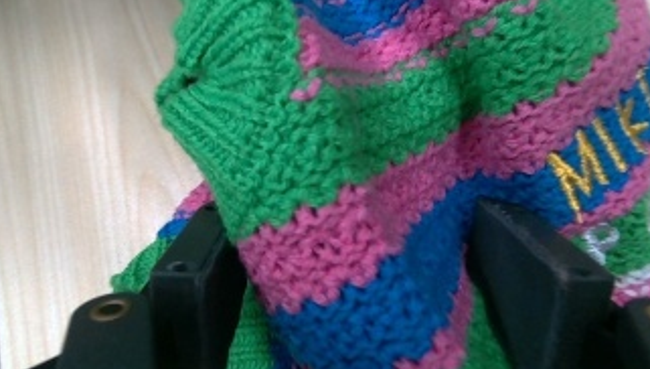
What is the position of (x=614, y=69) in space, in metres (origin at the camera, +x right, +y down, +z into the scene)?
(0.054, -0.021, 0.084)

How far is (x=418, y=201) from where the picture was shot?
8.1 cm

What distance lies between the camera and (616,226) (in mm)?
87

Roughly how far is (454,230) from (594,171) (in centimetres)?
2.9

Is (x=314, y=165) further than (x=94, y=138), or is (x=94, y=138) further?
(x=94, y=138)

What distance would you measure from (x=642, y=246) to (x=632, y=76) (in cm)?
3.3

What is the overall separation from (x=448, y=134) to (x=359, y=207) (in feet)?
0.106

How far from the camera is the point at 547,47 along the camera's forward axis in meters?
0.078

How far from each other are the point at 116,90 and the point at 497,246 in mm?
151

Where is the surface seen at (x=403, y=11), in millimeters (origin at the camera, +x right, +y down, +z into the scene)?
(15, -34, 87)

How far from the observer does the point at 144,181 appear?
0.150m

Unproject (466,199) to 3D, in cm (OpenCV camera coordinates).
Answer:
(2.9, 0.3, 9.1)

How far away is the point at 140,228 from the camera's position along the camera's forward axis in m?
0.144

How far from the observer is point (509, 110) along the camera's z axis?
0.082m

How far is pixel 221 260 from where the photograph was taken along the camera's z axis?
0.074m

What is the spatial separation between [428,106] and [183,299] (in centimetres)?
5.5

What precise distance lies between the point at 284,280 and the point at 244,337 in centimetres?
2.9

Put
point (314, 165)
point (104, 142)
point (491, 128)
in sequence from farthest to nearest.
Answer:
point (104, 142)
point (491, 128)
point (314, 165)

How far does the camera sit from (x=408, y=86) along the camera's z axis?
0.083 meters

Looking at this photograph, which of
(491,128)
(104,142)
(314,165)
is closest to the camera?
(314,165)

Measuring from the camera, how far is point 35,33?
0.639 feet

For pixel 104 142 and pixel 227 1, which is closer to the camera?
pixel 227 1

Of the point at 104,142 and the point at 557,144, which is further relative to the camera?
the point at 104,142
